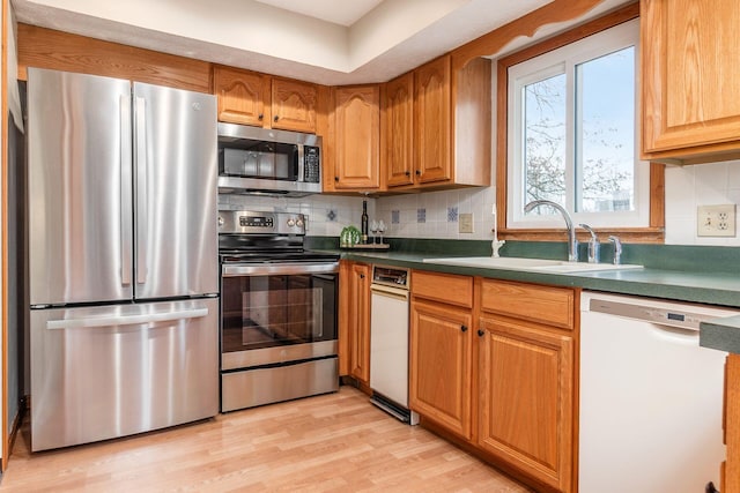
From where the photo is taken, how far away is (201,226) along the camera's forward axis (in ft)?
7.97

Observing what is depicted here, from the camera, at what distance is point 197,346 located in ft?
8.02

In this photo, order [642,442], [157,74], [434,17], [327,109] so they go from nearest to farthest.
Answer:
[642,442]
[434,17]
[157,74]
[327,109]

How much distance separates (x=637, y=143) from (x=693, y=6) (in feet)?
2.04

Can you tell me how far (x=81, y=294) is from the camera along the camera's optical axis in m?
2.16

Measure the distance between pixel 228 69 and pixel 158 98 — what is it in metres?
0.67

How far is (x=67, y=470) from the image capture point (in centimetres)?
198

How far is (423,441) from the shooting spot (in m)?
2.29

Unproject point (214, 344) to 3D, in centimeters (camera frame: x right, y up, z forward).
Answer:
(-85, -54, 250)

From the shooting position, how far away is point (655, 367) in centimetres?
136

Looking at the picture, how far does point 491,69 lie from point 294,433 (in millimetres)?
2329

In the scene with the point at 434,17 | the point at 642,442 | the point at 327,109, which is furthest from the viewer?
the point at 327,109

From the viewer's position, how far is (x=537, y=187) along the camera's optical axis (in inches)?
100

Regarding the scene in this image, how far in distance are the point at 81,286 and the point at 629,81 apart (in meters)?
2.70

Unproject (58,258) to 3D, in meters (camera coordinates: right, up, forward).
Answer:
(-1.43, -0.05, 2.11)

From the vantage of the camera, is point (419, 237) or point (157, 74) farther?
point (419, 237)

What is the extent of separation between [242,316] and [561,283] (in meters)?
1.76

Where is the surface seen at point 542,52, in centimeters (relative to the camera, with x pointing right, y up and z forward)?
(91, 102, 242)

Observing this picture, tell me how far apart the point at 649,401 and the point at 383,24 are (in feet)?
7.47

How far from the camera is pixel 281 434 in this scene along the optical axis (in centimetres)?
235

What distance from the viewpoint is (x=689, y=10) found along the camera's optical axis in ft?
5.01

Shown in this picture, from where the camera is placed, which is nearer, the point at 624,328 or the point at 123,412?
the point at 624,328

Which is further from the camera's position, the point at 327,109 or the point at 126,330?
the point at 327,109
